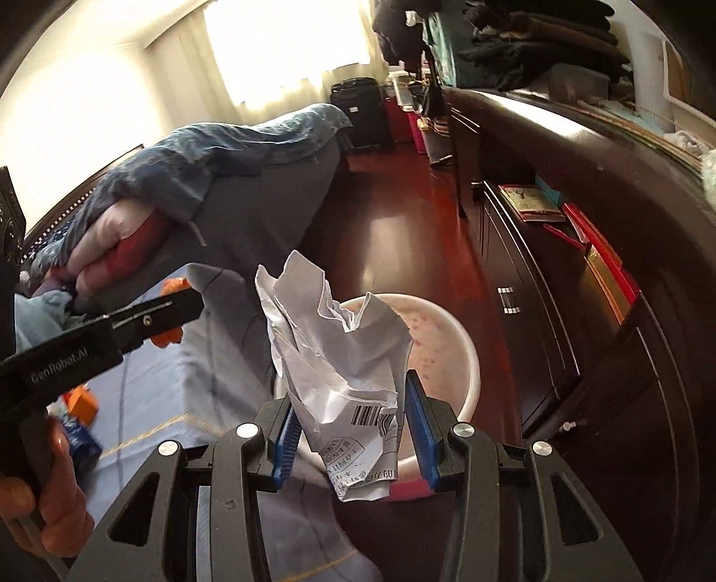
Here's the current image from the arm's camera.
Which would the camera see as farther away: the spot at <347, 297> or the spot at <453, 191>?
In terms of distance to the camera, between the spot at <347, 297> and the spot at <453, 191> the larger belongs to the spot at <453, 191>.

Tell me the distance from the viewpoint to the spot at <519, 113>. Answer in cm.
The depth of the spot at <519, 113> is 27.9 cm.

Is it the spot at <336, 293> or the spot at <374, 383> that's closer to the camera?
Between the spot at <336, 293> and the spot at <374, 383>, the one closer to the camera is the spot at <374, 383>.

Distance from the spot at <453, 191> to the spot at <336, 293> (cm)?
In the real scene, the spot at <336, 293> and the spot at <453, 191> are separated by 94.0 cm, point to point.

